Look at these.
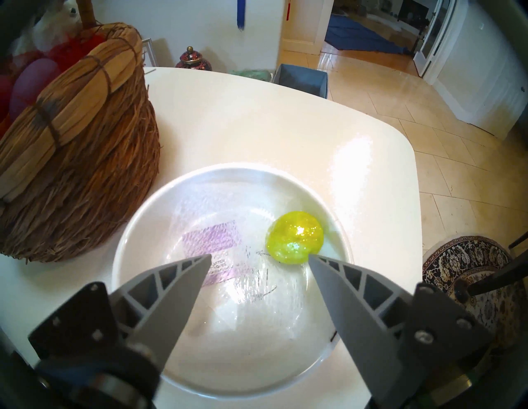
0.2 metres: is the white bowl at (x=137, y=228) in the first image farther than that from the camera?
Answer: no
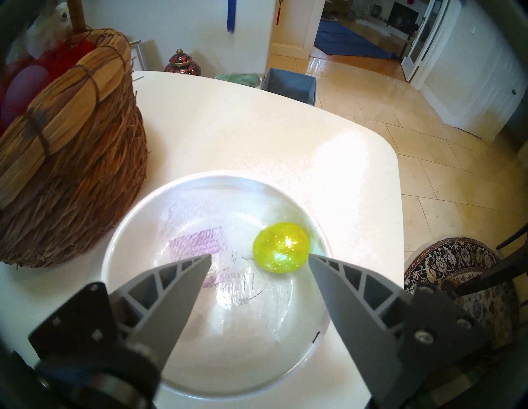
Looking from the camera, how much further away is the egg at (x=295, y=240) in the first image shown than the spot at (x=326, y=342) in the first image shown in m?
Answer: 0.030 metres
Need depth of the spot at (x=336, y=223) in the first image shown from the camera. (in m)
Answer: 0.125 metres
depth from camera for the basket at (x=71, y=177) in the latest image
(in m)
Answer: 0.102 metres
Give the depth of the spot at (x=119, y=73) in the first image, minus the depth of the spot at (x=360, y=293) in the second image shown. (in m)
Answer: 0.025 metres
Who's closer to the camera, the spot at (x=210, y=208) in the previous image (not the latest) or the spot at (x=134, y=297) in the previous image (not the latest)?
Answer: the spot at (x=134, y=297) in the previous image (not the latest)
